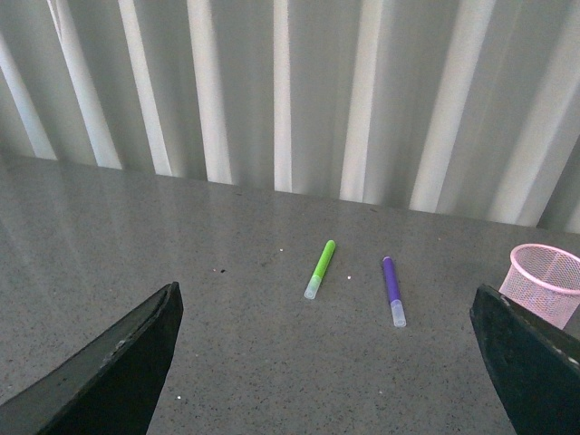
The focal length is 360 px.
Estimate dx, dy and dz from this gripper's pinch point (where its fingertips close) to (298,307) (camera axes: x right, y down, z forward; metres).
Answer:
(0.003, 0.092, 0.384)

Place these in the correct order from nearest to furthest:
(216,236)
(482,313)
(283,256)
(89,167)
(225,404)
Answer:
(482,313)
(225,404)
(283,256)
(216,236)
(89,167)

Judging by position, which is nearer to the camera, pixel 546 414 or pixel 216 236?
pixel 546 414

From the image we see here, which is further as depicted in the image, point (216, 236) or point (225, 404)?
point (216, 236)

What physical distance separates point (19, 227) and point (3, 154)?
42.2cm

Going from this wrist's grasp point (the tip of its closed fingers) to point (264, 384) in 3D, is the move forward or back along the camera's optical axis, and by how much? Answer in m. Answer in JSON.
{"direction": "forward", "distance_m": 0.284}

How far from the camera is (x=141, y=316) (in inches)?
3.21

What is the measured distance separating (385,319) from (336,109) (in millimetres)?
397

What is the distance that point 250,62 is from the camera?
2.201ft

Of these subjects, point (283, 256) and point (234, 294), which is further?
point (283, 256)

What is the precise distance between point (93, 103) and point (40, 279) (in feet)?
1.410

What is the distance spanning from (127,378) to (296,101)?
0.635 metres

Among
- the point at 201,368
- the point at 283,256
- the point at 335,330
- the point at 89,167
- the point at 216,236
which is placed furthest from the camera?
the point at 89,167

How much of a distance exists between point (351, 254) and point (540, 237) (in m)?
0.368

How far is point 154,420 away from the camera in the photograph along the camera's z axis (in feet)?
1.143

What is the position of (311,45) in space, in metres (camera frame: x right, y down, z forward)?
(0.036, -0.301, 0.611)

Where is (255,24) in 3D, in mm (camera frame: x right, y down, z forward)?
(-61, -347, 630)

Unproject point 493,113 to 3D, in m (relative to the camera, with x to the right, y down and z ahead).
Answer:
(0.352, -0.189, 0.621)

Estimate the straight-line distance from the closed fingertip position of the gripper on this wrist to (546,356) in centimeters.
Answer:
5.3

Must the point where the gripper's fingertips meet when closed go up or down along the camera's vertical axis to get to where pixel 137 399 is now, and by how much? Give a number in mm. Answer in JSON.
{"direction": "down", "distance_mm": 17}

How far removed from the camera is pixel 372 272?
0.556m

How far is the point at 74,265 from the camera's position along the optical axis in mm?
543

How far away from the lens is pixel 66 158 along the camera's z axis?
35.45 inches

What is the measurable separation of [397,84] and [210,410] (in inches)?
22.02

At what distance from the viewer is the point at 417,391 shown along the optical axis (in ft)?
1.261

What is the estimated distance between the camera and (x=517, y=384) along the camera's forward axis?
0.083 metres

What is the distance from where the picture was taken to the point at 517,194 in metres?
0.663
